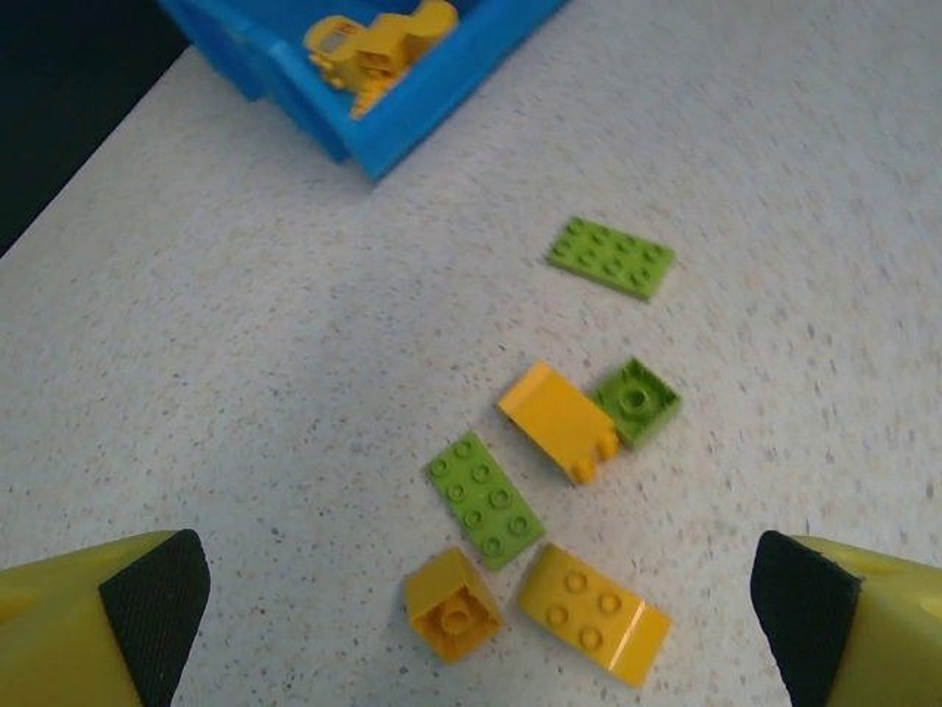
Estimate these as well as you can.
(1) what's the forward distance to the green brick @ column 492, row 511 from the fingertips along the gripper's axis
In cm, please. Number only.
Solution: 14.7
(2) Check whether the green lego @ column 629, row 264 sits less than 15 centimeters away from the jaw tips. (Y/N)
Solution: N
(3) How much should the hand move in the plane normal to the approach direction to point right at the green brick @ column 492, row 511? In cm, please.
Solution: 0.6 right, 12.4 down
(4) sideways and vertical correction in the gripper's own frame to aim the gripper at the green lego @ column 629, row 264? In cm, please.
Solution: 8.2 right, 2.7 down
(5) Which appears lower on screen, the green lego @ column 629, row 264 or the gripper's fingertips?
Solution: the gripper's fingertips
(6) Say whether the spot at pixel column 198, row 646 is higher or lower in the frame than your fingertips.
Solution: lower
